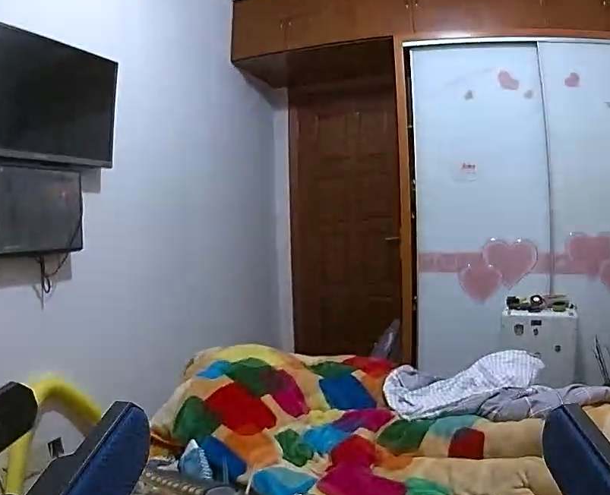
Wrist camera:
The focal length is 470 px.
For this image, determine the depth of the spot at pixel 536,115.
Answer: 212 centimetres
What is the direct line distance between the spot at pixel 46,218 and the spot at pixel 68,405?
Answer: 68 centimetres
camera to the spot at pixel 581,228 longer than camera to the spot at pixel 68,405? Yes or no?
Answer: yes
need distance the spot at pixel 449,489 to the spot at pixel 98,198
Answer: 161 centimetres
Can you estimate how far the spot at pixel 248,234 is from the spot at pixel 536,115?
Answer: 183 centimetres
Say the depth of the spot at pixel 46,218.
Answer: 142 centimetres
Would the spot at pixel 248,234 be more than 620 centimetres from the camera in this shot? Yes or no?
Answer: no
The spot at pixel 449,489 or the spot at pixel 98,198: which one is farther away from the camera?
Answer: the spot at pixel 98,198
